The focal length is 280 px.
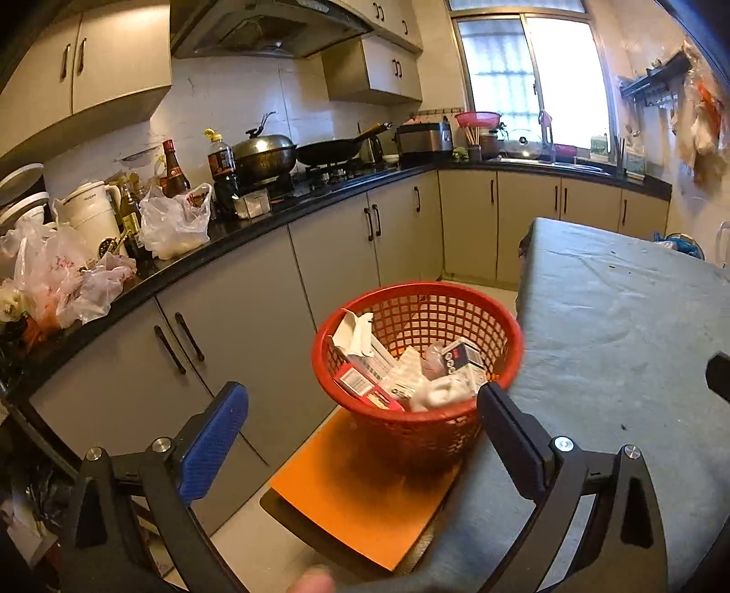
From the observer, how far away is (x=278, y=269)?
716 millimetres

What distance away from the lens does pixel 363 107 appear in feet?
5.307

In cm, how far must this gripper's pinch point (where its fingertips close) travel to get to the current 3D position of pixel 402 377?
16.9

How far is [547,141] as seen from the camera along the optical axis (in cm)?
138.4

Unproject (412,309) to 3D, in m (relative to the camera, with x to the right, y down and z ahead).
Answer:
(0.065, 0.007, 0.363)

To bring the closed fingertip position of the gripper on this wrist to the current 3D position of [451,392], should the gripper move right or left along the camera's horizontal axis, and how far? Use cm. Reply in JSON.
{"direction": "right", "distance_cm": 7.4}

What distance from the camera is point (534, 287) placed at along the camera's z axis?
310mm

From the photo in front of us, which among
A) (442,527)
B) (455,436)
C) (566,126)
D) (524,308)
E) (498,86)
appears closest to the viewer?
(442,527)

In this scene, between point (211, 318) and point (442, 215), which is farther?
point (442, 215)

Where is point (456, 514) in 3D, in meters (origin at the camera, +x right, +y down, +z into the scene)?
(0.055, 0.123, 0.123)

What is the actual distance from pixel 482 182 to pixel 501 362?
1.426 metres

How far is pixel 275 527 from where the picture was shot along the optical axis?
64.9 centimetres

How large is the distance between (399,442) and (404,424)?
2.47 inches

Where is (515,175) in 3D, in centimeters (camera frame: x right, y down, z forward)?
(81.6, -68.9, 123.1)

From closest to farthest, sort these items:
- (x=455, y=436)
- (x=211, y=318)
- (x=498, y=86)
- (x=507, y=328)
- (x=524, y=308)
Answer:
(x=455, y=436) < (x=507, y=328) < (x=524, y=308) < (x=211, y=318) < (x=498, y=86)

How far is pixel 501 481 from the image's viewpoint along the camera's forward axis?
0.133m

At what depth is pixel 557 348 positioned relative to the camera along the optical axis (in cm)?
21.7

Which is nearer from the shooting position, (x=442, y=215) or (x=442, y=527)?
(x=442, y=527)

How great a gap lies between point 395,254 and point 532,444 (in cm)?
119.8

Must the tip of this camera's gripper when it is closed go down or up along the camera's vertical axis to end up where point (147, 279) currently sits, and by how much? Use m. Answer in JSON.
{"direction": "up", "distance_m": 0.083}

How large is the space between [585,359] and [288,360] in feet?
2.477

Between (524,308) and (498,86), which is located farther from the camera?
(498,86)

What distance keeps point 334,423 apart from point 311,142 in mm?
1458

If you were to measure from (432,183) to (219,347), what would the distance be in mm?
1355

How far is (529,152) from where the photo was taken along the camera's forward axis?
1492mm

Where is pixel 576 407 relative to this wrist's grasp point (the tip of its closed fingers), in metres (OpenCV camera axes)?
(0.166, 0.045, 0.030)

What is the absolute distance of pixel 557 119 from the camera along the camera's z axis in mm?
1273
